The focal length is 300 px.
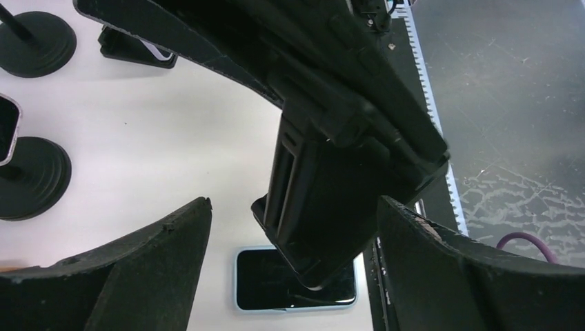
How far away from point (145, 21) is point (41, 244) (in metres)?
0.386

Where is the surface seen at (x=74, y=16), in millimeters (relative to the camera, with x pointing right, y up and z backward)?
(-359, 242, -477)

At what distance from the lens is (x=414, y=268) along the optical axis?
0.332 ft

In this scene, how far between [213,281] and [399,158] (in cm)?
31.2

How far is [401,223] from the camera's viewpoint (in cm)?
11.3

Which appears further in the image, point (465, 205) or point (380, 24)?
point (380, 24)

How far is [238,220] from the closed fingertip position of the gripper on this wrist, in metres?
0.260

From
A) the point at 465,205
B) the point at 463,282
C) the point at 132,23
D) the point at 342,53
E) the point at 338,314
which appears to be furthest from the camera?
the point at 465,205

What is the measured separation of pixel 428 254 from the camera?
90mm

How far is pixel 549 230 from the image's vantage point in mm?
410

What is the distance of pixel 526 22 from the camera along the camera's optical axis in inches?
20.87

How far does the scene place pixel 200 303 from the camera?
1.174ft

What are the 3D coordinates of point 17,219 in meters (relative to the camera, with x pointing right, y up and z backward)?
(-0.352, -0.067, -0.373)

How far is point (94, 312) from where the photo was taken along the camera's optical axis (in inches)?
2.51

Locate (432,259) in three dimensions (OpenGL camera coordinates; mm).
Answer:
(40, -28, -88)

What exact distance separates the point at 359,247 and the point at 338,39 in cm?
11.2

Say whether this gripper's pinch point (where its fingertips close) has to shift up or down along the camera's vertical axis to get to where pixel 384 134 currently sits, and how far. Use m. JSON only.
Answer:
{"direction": "up", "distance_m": 0.031}

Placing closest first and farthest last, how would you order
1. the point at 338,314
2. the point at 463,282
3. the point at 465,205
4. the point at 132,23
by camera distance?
the point at 463,282 → the point at 132,23 → the point at 338,314 → the point at 465,205

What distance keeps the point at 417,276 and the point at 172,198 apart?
0.362 m

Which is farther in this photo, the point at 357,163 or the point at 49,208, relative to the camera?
the point at 49,208

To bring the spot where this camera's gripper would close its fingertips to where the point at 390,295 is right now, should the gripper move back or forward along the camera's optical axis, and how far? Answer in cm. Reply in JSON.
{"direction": "forward", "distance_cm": 22.4}

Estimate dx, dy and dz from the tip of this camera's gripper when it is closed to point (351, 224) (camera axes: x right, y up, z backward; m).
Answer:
(0.031, -0.012, -0.009)

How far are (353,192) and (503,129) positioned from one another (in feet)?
1.419

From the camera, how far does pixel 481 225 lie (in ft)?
1.334

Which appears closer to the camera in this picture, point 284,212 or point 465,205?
point 284,212

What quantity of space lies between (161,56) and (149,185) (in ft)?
0.624

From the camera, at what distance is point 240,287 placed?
14.11 inches
